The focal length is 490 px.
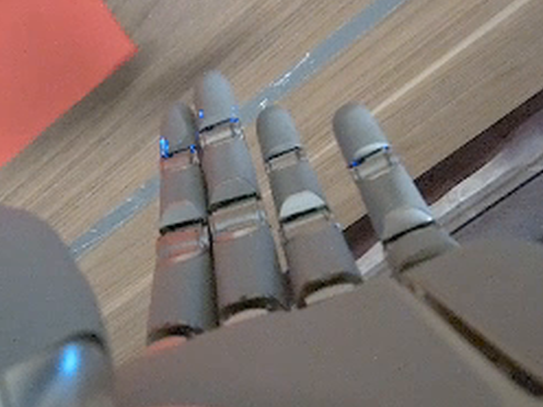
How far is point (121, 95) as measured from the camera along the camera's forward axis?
0.731 feet

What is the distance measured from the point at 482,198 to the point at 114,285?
0.35m

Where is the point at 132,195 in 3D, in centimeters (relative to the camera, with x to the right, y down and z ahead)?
(-8.5, -0.4, 28.4)

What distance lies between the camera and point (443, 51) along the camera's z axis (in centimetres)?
36.7

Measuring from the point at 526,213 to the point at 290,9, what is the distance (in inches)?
13.02

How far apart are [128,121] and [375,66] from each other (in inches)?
6.75

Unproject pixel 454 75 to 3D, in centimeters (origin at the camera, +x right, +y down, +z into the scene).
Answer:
(13.0, -8.9, 40.6)

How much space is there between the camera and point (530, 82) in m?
0.50

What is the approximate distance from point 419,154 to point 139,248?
0.28 metres

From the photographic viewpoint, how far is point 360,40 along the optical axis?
30.2cm

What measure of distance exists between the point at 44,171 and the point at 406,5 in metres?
0.22

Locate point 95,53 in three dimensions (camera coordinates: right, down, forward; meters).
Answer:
(-0.076, -0.059, 0.196)

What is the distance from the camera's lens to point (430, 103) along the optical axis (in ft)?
1.38

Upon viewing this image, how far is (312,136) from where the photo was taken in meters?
0.35

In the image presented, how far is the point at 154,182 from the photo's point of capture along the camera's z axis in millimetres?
289

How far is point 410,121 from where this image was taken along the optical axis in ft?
1.39

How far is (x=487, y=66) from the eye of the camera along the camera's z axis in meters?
0.43
